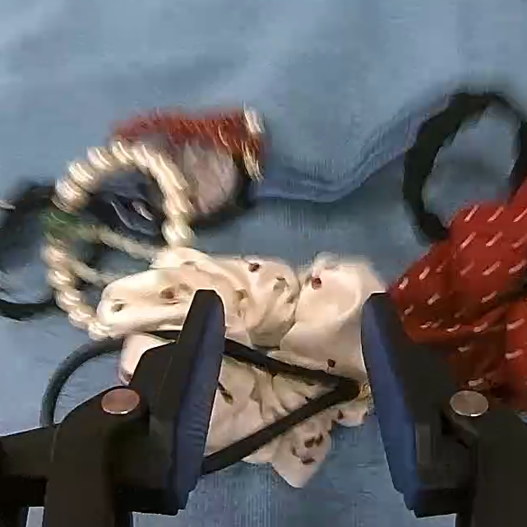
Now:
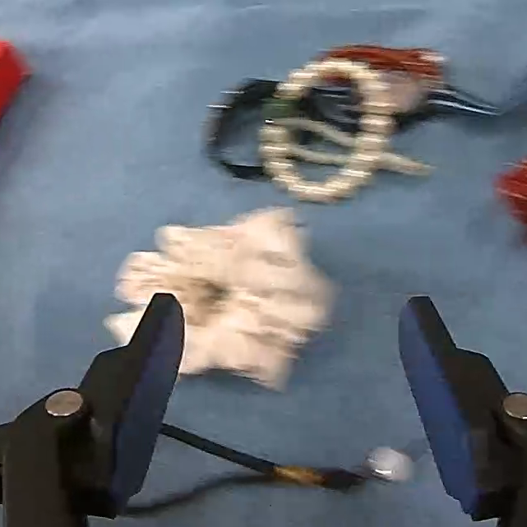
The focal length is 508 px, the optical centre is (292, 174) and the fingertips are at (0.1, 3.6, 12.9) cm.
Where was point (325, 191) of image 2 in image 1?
[131, 326]
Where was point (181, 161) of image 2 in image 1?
out of view
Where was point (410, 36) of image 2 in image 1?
[227, 88]
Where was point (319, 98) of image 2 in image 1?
[108, 198]
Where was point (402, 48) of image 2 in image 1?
[213, 111]
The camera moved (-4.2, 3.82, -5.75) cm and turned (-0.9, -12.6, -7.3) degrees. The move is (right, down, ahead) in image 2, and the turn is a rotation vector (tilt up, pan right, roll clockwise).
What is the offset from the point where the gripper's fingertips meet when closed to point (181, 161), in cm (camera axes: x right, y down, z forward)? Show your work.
Match in image 1: out of view, so can't triangulate
Estimated depth ≈ 25.9 cm
Right of the camera = (x − centre x) × depth / focal length = (181 − 292) × 25.9 / 508 = -5.7 cm
Down from the camera = (y − centre y) × depth / focal length = (161 − 174) × 25.9 / 508 = -0.7 cm
From the fingertips = (right, down, depth) − fingertips = (-5.7, -0.7, 25.9) − (0.1, 3.6, 12.9) = (-5.8, -4.3, 13.0) cm
Between the fingers? no
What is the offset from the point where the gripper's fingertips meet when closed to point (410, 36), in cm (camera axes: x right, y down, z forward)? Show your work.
Match in image 1: (227, 88)
Lens distortion: too large to triangulate
Estimated depth ≈ 27.4 cm
Right of the camera ≈ 6.7 cm
Down from the camera ≈ -7.8 cm
From the fingertips = (right, down, depth) − fingertips = (6.7, -7.8, 27.4) − (0.1, 3.6, 12.9) = (6.6, -11.4, 14.5) cm
Between the fingers? no
